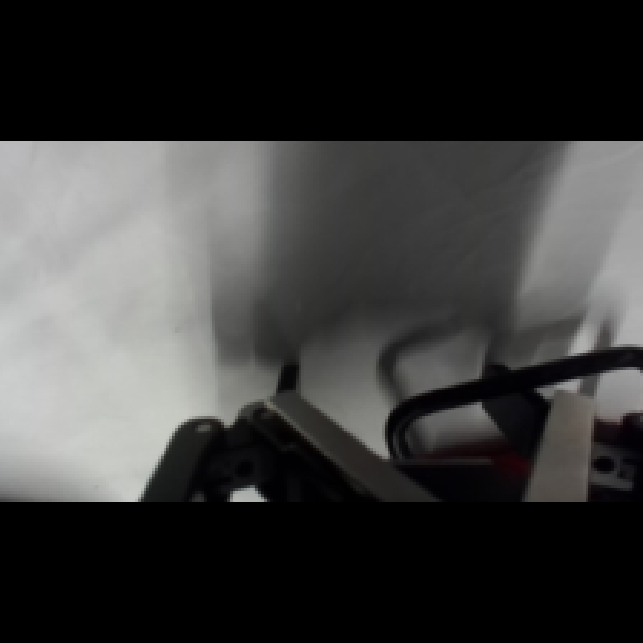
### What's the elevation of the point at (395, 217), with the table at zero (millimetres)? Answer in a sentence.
Its height is 0 millimeters.

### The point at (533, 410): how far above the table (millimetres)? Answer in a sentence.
It's 45 millimeters up.

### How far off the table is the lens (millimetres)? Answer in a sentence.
It's 134 millimeters up.

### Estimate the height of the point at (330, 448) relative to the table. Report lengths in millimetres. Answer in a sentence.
It's 69 millimeters up.

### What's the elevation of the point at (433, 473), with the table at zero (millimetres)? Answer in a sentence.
Its height is 73 millimeters.

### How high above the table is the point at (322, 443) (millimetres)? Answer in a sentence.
Its height is 67 millimeters.

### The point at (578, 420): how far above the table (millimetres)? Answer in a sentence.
Its height is 60 millimeters.

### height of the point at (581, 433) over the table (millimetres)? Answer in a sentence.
It's 66 millimeters up.

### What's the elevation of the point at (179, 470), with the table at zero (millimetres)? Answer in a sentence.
It's 72 millimeters up.

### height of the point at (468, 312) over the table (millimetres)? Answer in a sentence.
It's 0 millimeters up.

